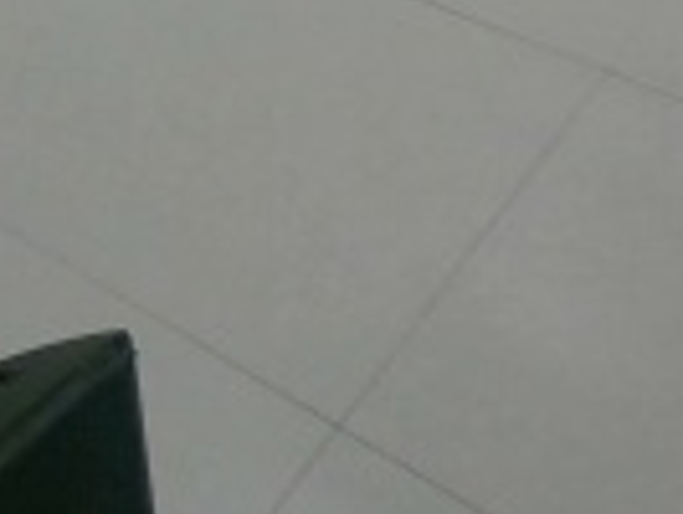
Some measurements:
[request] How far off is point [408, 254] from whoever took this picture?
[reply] 22.1 centimeters
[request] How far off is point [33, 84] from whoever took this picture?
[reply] 28.2 centimeters
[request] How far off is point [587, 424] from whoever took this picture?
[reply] 19.0 centimeters
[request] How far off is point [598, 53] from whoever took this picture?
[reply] 23.3 centimeters
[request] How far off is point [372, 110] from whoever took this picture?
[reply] 24.4 centimeters
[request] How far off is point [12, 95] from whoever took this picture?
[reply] 28.3 centimeters
